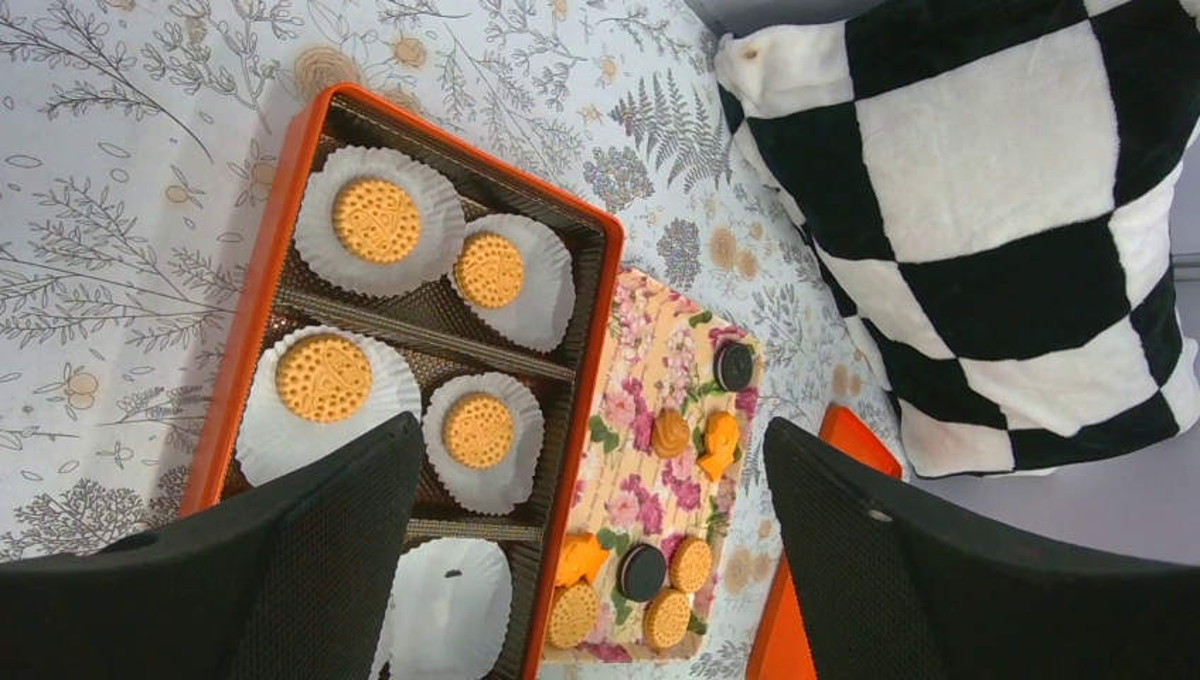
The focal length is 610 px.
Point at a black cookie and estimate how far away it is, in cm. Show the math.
Pixel: (643, 565)
Opposite edges: (643, 544), (643, 601)
Span in pixels = 601 − 544 = 57 px
True span ≈ 4.6 cm
Depth = focal length × true span ÷ span in pixels = 610 × 4.6 ÷ 57 = 49.2 cm
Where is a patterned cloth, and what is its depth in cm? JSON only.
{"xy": [156, 91], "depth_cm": 28.7}
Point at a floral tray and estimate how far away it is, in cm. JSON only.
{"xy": [647, 499], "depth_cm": 50.6}
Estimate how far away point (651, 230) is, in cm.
51.0
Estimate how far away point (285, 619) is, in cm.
8.4
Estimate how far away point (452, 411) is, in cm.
38.2
